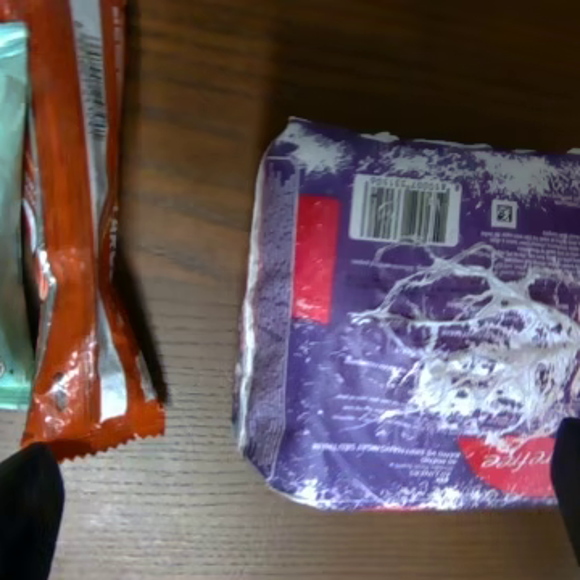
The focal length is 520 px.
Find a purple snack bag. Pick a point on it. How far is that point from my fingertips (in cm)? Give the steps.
Where the fingertips would meet: pixel (290, 479), depth ≈ 9.5 cm
Purple snack bag: pixel (448, 255), depth ≈ 15.5 cm
Ahead = object depth - fingertip depth = 15.5 - 9.5 = 6.0 cm
Right of the fingertips ≈ 4.7 cm
Down from the fingertips ≈ -4.4 cm
Straight-line distance = √(ahead² + right² + down²) = √(6.0² + 4.7² + (-4.4)²) = 8.8 cm
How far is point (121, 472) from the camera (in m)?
0.214
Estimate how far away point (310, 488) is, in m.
0.168
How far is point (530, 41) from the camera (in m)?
0.205
